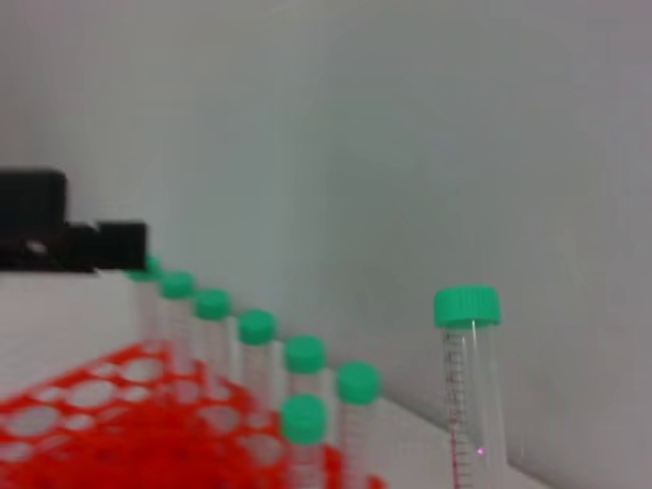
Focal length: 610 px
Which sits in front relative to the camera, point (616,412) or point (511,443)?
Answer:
Measured from the camera, the closer of point (616,412) and point (511,443) is point (616,412).
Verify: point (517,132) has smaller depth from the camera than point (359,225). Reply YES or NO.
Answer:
YES
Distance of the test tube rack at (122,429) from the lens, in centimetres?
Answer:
The range from the camera to the test tube rack at (122,429) is 41.9 cm.
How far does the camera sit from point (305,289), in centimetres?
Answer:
Measured from the camera, point (305,289) is 53.7 cm away.
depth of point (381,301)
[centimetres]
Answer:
From the viewpoint of this photo, point (381,301) is 48.3 cm away.
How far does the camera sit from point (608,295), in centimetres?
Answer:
From where the picture was taken, point (608,295) is about 36.6 cm away.
